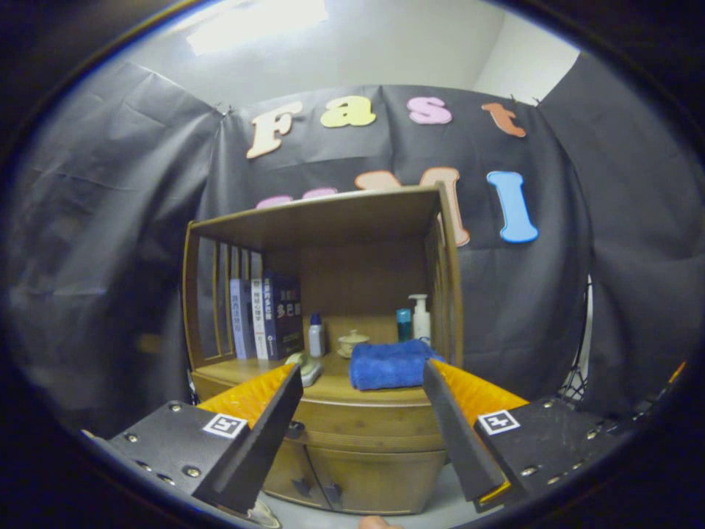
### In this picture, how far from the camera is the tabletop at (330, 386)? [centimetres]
I'd say 41.1cm.

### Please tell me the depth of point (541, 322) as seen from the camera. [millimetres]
Approximately 625mm.

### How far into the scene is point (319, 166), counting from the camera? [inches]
34.5in.

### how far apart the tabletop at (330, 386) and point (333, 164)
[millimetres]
They're about 851mm apart.

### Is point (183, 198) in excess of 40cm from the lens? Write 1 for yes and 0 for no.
1

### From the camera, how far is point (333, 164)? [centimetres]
Roughly 86.7cm.

